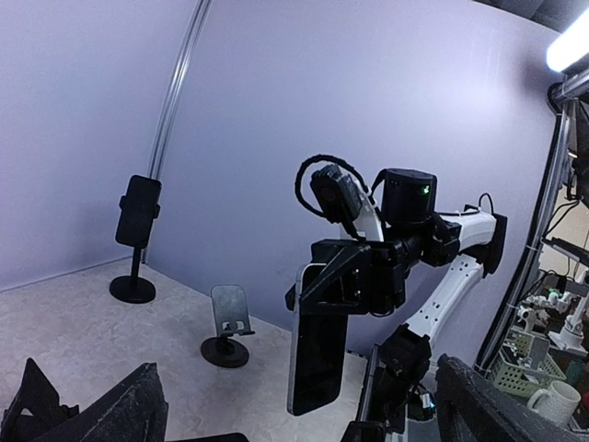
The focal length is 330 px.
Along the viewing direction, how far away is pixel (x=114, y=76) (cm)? 64.2cm
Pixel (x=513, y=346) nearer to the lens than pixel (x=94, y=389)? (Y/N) N
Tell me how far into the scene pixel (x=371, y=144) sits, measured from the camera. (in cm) 72.6cm
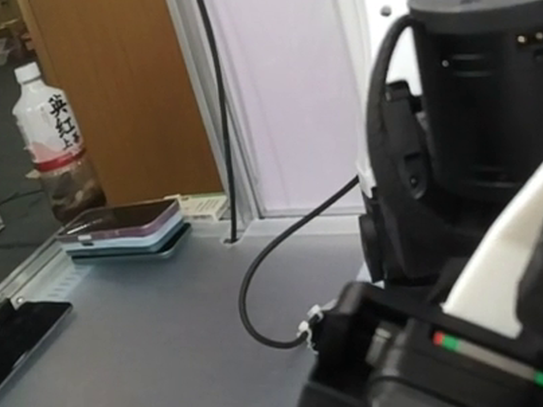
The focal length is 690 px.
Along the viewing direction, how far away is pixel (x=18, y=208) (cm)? 333.8cm
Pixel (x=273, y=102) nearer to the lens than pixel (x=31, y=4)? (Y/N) Y
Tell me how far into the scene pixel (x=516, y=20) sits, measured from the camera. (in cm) 17.0cm
